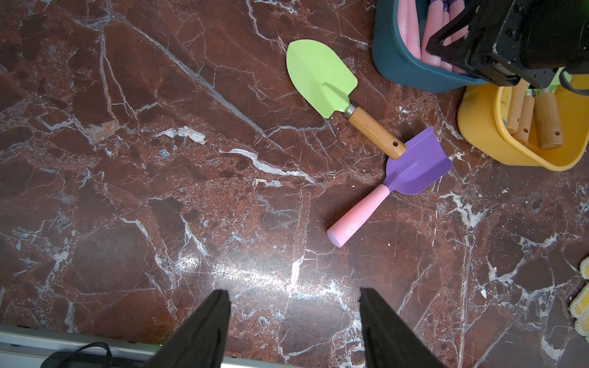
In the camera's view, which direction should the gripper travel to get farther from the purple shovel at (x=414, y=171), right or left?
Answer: Left.
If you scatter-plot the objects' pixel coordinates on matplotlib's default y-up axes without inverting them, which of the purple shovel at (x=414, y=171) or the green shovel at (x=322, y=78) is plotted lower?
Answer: The green shovel.
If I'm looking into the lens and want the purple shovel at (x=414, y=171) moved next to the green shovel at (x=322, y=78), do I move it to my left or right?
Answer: Right.
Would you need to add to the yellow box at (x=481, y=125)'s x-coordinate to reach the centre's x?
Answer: No.
